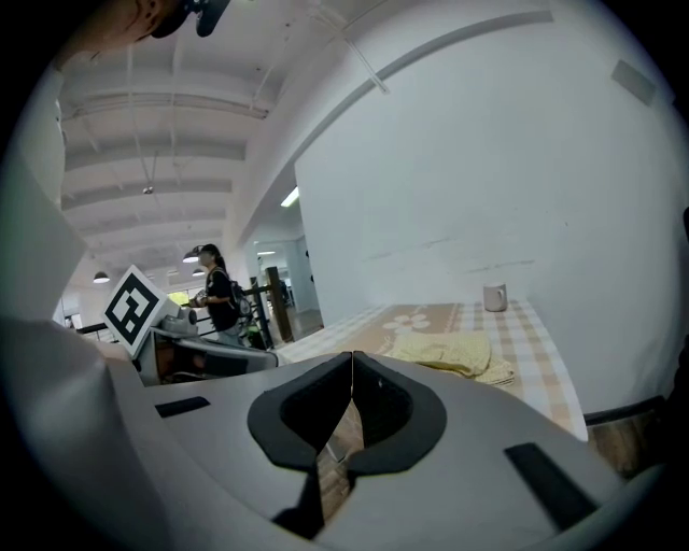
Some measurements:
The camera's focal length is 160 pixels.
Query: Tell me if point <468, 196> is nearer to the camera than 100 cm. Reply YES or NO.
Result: YES
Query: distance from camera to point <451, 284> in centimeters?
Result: 65.1
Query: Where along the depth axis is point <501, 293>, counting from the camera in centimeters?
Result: 42.3
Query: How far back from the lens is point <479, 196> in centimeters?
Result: 51.4
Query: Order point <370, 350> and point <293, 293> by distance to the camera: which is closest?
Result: point <370, 350>
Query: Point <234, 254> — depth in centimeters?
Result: 414.7
